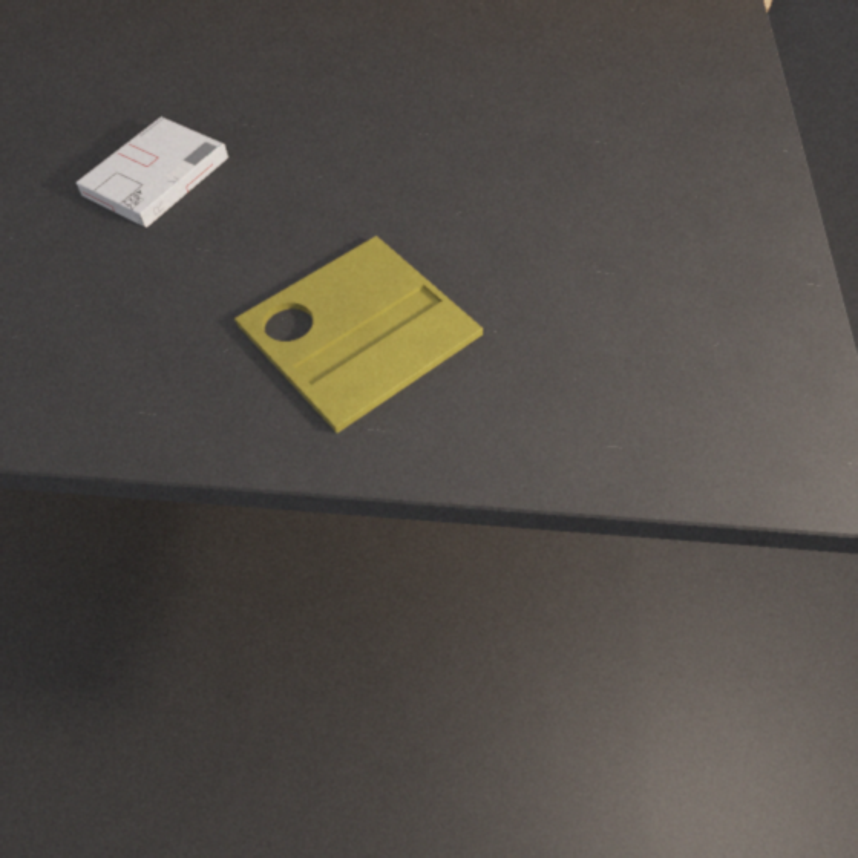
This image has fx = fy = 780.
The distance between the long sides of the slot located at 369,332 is 1 inch.
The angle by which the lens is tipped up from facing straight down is 33 deg.
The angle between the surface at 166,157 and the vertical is 90 deg.
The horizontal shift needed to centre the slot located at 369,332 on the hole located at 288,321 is 3 inches.
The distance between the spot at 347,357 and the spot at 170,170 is 11 inches.
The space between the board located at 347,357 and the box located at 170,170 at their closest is 6 inches.
